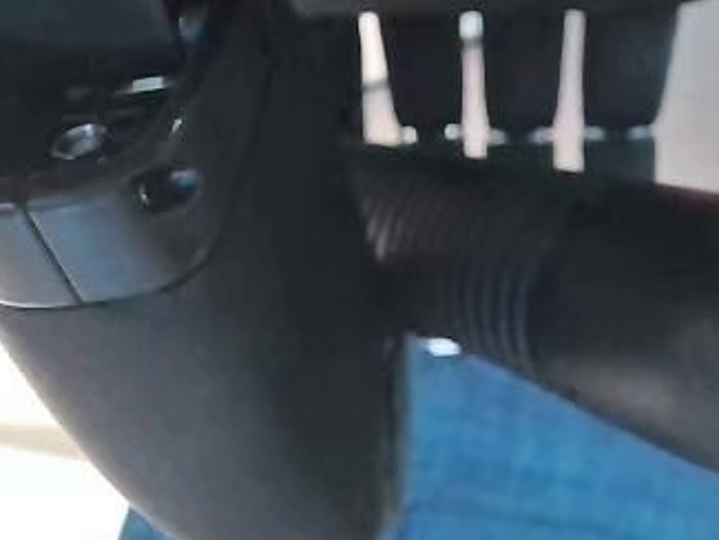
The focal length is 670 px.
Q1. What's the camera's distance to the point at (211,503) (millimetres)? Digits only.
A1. 80

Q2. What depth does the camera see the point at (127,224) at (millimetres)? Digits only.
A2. 56

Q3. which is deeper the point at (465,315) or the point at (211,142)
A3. point at (465,315)

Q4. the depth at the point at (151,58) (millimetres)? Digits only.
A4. 63

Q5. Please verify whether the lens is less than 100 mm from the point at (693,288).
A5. Yes.

